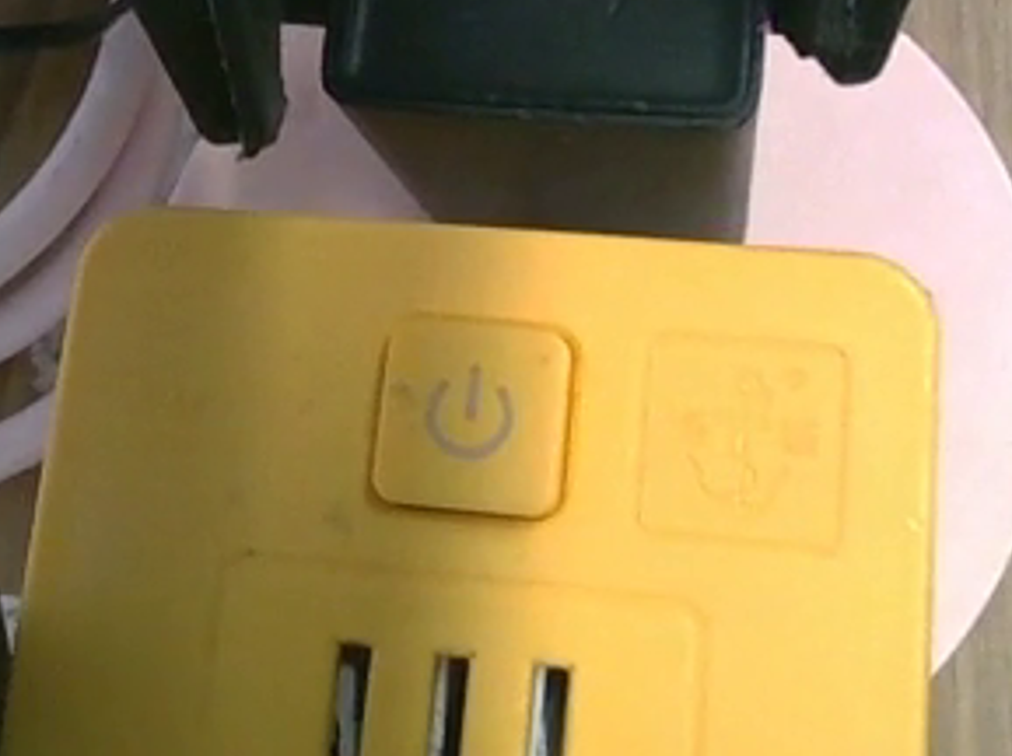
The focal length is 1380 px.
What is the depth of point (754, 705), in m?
0.082
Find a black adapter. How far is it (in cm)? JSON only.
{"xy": [544, 19], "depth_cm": 10.7}
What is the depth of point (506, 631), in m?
0.085
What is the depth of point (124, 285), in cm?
9.3
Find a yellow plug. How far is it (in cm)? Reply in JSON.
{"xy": [474, 631], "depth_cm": 8.5}
